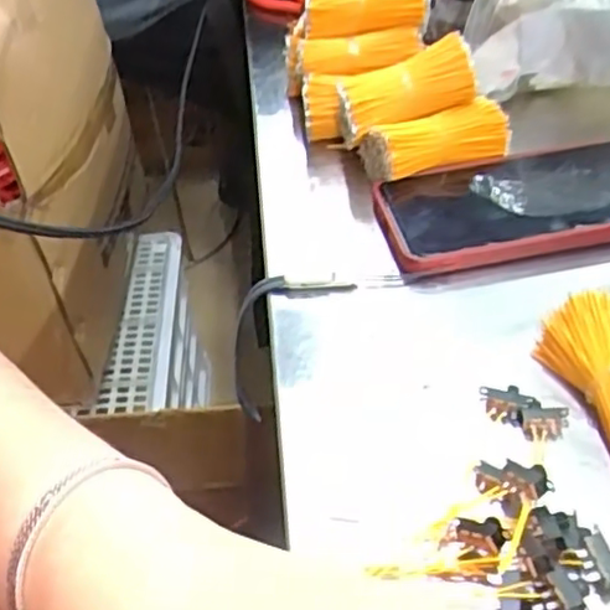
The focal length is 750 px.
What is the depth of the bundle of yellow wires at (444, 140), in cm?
45.6
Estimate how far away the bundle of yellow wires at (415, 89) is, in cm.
45.7
